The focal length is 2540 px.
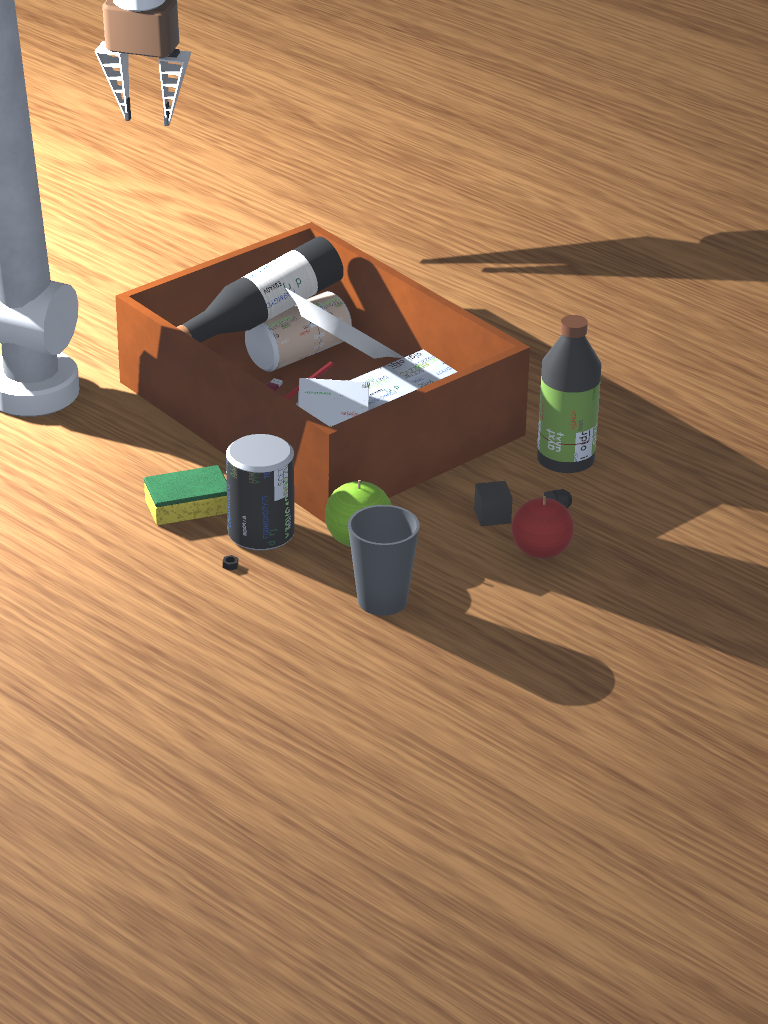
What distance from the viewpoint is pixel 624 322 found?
126.68 inches

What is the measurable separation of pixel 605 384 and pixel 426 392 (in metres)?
0.337

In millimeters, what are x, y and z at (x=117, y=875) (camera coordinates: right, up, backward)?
(-247, -336, -2347)

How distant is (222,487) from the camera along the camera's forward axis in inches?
111.55

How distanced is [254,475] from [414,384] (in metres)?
0.306

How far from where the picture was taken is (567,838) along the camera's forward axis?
239.8 centimetres

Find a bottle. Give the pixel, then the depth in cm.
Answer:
(569,400), 287.0 cm

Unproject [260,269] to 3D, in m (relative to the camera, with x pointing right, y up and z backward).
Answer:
(-0.149, 0.292, -3.050)

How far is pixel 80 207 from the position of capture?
3461 mm

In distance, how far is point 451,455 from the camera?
9.570 ft

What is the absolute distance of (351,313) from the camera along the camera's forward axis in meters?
3.160

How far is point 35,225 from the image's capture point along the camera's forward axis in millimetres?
2893

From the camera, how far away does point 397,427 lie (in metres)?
2.832

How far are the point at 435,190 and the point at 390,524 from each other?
94.6cm

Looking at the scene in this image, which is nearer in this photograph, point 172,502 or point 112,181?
point 172,502

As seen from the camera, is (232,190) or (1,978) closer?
(1,978)

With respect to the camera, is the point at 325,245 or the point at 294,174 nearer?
the point at 325,245

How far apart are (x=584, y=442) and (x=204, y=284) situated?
52.1cm
